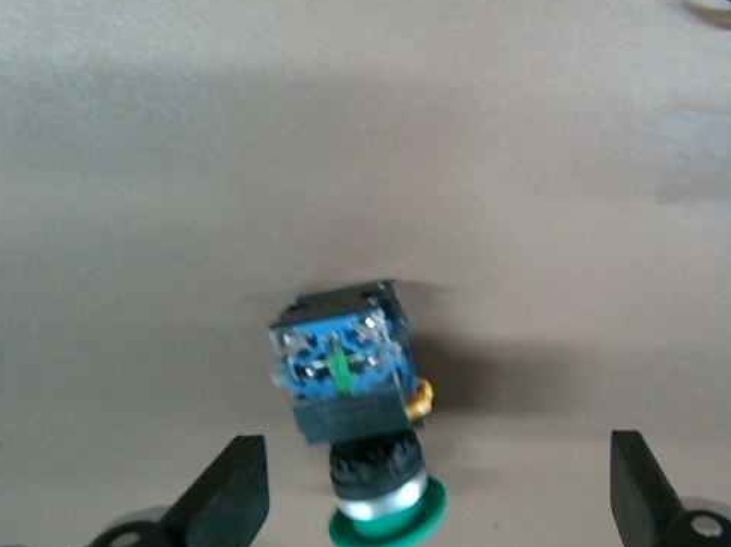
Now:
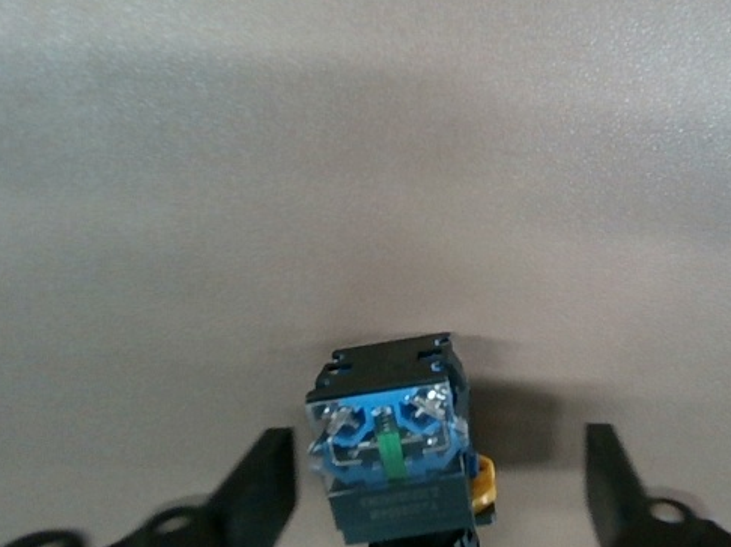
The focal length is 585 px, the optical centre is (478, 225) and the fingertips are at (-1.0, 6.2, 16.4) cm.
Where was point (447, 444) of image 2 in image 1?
[384, 363]
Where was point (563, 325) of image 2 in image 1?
[488, 271]
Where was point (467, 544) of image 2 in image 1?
[408, 448]
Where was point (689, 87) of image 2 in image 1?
[579, 69]
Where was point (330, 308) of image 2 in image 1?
[292, 262]
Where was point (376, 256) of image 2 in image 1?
[329, 217]
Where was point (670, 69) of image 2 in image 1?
[562, 55]
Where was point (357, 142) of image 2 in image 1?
[308, 123]
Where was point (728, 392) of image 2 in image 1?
[632, 326]
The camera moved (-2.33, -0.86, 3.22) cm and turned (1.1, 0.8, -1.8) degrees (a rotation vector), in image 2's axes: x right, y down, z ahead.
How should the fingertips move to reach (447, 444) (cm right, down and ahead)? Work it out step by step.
Same point in image 1: (384, 363)
Lens distortion: small
Without the rotation = (384, 363) rotated by (-1.1, -0.8, 1.8) degrees = (371, 372)
Parallax in x = 371 - 447 = -76 px
Pixels from centre = 371 - 478 = -107 px
Depth = (focal length * move right - pixels from centre * move ahead) / parallax = (585 * (-2.33) - (-107) * 3.22) / (-76) = (-1363.05 - (-344.54)) / (-76) = -1018.51 / (-76) = 13.4 cm
Right of the camera = (x - centre x) * depth / focal length = (447 - 478) * 13.4 / 585 = -0.7 cm
Down from the camera = (y - centre y) * depth / focal length = (444 - 225) * 13.4 / 585 = 5.0 cm
Offset = (right, down, depth) - fingertips = (-0.7, 5.0, 13.4) - (-1.0, 6.2, 16.4) = (0.3, -1.2, -3.0) cm
If I closed now, would that point be between the fingertips? maybe
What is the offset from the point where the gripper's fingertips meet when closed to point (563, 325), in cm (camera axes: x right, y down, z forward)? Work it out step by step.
Same point in image 1: (488, 271)
Lens distortion: small
Without the rotation = (488, 271) rotated by (-1.1, -0.8, 1.8) degrees = (478, 282)
Parallax in x = 478 - 563 = -85 px
Pixels from centre = 478 - 478 = 0 px
Depth = (focal length * move right - pixels from centre * move ahead) / parallax = (585 * (-2.33) - 0 * 3.22) / (-85) = (-1363.05 - 0) / (-85) = -1363.05 / (-85) = 16.0 cm
Right of the camera = (x - centre x) * depth / focal length = (563 - 478) * 16.0 / 585 = 2.3 cm
Down from the camera = (y - centre y) * depth / focal length = (325 - 225) * 16.0 / 585 = 2.7 cm
Offset = (right, down, depth) - fingertips = (2.3, 2.7, 16.0) - (-1.0, 6.2, 16.4) = (3.3, -3.5, -0.4) cm
If I closed now, would that point be between the fingertips? no
